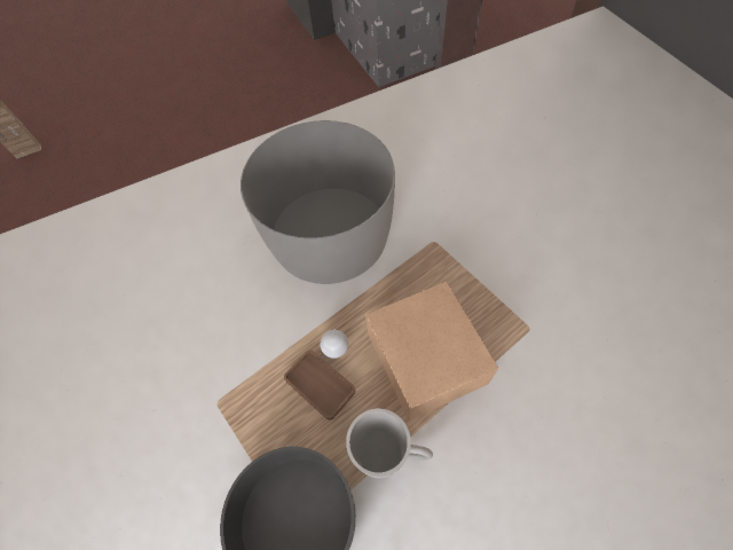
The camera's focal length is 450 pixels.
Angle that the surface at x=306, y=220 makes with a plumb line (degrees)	90
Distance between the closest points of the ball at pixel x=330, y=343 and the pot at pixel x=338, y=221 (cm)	9
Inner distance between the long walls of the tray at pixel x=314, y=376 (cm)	5
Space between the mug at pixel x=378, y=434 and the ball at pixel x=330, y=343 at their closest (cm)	11
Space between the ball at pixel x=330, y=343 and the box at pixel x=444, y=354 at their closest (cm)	3
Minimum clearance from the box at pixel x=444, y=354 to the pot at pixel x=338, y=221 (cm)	9
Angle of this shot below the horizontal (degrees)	60
